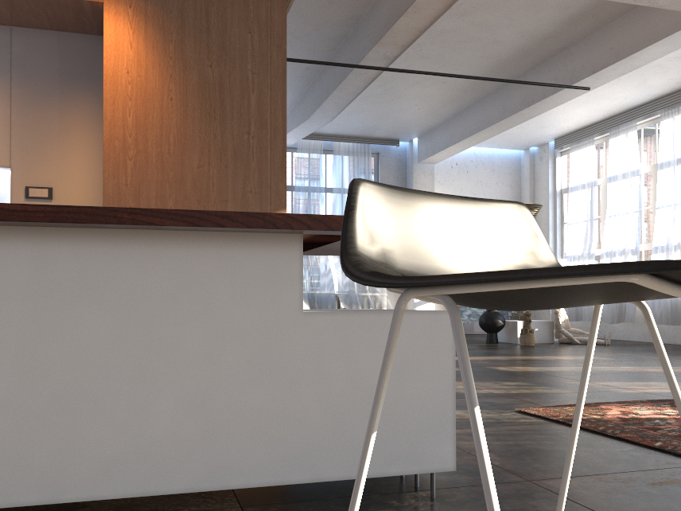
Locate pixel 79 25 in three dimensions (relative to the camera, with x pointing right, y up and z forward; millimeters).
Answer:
(-1641, 1443, 4584)

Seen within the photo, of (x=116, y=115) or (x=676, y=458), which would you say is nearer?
(x=676, y=458)

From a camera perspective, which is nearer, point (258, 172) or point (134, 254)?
point (134, 254)

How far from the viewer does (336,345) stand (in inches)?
90.4

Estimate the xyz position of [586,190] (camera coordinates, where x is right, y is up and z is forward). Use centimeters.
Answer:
(467, 123, 1329)

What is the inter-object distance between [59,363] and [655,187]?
11.5 m

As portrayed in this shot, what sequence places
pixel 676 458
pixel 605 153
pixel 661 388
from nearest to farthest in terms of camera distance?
pixel 676 458 → pixel 661 388 → pixel 605 153

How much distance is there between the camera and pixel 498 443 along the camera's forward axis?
336 centimetres

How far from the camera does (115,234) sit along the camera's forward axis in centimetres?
214

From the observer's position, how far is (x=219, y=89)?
14.3 ft

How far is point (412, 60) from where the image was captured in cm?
968

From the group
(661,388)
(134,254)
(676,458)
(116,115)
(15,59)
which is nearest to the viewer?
(134,254)

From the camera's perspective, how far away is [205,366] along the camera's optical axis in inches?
85.8

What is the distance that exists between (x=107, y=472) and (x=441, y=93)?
390 inches

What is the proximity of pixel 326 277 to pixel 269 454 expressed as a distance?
37.1 ft

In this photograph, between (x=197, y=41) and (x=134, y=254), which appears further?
(x=197, y=41)

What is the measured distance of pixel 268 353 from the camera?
2237 millimetres

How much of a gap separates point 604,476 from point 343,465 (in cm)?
113

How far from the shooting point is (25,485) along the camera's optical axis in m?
2.03

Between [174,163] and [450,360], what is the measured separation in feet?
8.16

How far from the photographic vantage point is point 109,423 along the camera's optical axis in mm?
2097

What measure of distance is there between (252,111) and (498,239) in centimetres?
368

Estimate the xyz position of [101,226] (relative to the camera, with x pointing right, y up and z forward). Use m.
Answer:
(-0.69, 0.08, 2.07)
